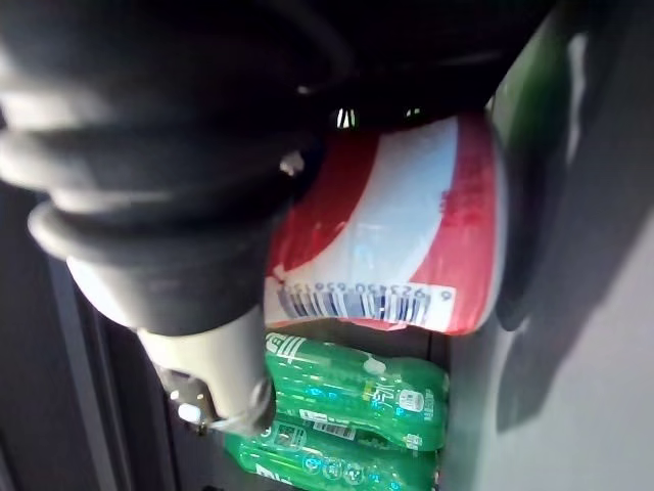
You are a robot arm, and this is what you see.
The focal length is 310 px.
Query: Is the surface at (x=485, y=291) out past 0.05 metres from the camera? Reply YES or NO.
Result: YES
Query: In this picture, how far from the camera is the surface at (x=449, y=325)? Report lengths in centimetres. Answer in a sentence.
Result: Relative to the camera, the surface at (x=449, y=325) sits at a depth of 8.0 centimetres.
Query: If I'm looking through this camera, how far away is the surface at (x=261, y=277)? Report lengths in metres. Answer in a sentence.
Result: Along the camera's viewing axis, the surface at (x=261, y=277) is 0.067 metres out.
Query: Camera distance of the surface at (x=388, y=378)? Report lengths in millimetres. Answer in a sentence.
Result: The surface at (x=388, y=378) sits 172 millimetres from the camera.
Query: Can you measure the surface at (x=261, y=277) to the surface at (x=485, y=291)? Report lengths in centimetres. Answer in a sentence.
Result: A straight line from the surface at (x=261, y=277) to the surface at (x=485, y=291) would be 5.3 centimetres long.
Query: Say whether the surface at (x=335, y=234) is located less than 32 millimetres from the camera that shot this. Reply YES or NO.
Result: NO
